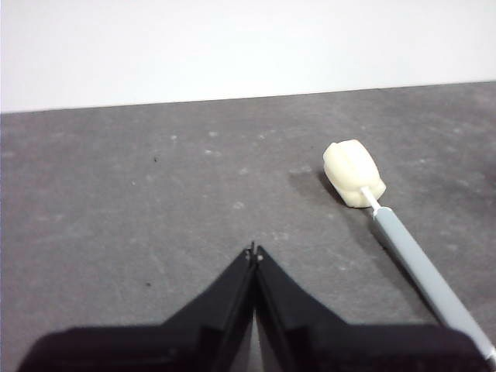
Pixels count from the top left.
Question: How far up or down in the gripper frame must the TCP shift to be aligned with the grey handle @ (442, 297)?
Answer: down: 10.0 cm

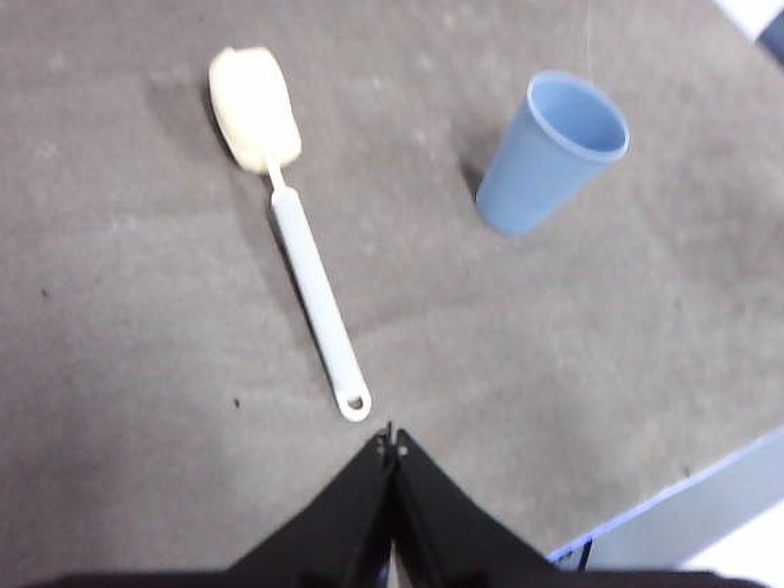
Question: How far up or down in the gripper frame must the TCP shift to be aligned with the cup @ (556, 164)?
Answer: up: 2.3 cm

